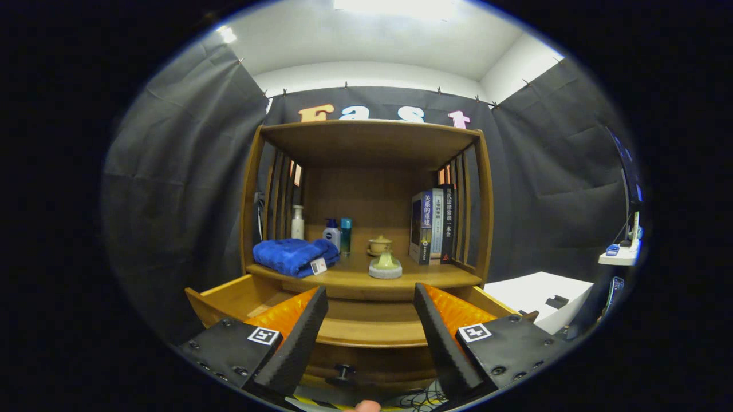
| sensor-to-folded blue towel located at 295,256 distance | 34.4 cm |
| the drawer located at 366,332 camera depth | 29.8 cm |
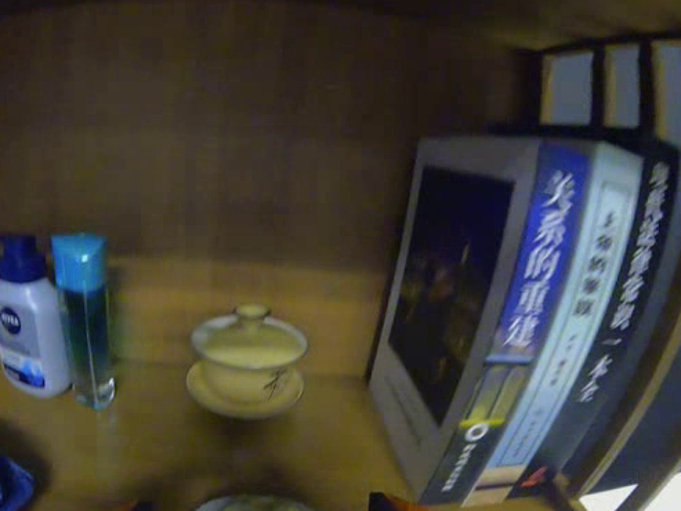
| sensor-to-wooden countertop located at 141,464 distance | 23.0 cm |
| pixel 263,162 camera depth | 34.1 cm |
